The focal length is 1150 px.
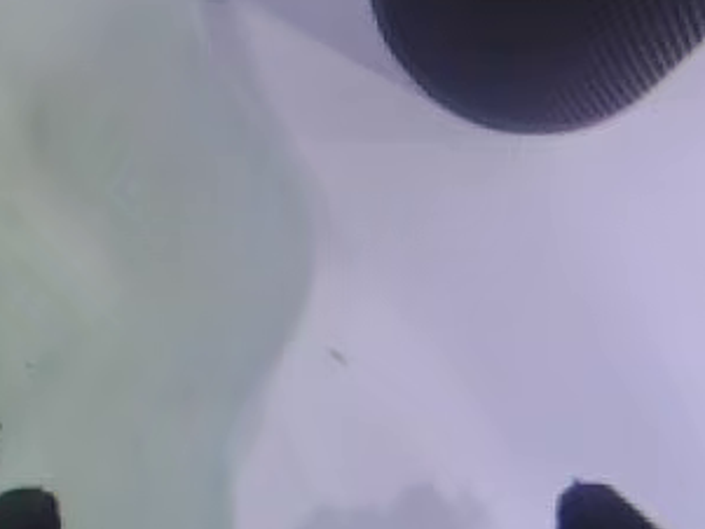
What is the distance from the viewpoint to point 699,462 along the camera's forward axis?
26.1cm

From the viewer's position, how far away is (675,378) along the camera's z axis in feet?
0.87

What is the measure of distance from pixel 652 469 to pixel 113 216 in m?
0.13

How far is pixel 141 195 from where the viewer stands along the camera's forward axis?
0.24m

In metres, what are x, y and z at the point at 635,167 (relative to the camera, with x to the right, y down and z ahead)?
(0.066, -0.023, 0.275)

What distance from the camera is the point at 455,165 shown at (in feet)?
0.88

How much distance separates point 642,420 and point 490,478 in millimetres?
37

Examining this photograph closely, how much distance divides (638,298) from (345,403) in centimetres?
7.2

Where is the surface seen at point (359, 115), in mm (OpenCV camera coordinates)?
(2, -35, 268)

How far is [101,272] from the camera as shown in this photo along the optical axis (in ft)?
0.80

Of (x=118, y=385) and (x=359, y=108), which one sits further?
(x=359, y=108)

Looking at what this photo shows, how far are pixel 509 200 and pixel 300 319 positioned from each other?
5.6cm

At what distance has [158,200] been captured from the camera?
247 millimetres

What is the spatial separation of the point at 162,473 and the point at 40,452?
2.6 centimetres

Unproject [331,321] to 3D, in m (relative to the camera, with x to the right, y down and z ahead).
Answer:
(-0.005, 0.013, 0.256)

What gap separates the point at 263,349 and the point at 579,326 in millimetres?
72

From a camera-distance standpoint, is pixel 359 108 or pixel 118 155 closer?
pixel 118 155

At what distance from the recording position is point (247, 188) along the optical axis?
0.853 feet

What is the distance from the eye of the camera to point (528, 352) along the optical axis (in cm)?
26.1

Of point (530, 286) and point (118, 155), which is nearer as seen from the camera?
point (118, 155)

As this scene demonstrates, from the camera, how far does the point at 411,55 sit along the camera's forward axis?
262 millimetres
